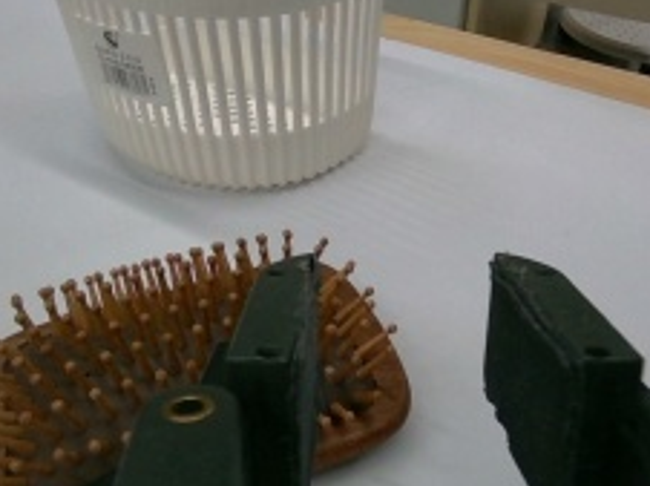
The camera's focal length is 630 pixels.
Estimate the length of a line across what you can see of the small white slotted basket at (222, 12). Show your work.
Actual span ≈ 13.2 cm
Edges: (76, 54), (375, 54)
Span in pixels = 375 - 76 = 299 px
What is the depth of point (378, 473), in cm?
18.3
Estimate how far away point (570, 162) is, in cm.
31.3
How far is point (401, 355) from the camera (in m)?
0.217
